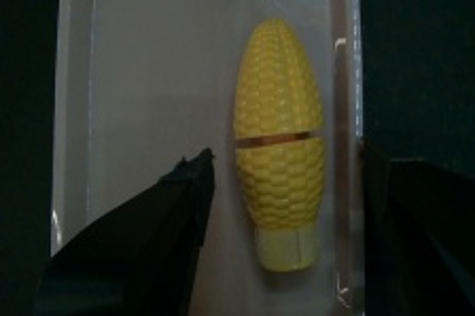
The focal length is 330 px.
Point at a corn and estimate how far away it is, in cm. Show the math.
Pixel: (278, 113)
Endpoints: (237, 147), (324, 142)
Apparent span = √((324 − 237)² + (147 − 142)²) = 87 px
Actual span ≈ 3.6 cm
Depth = focal length × actual span ÷ apparent span = 330 × 3.6 ÷ 87 = 13.7 cm
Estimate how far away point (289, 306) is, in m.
0.149
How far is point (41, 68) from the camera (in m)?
0.170
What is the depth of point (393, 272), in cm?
14.8
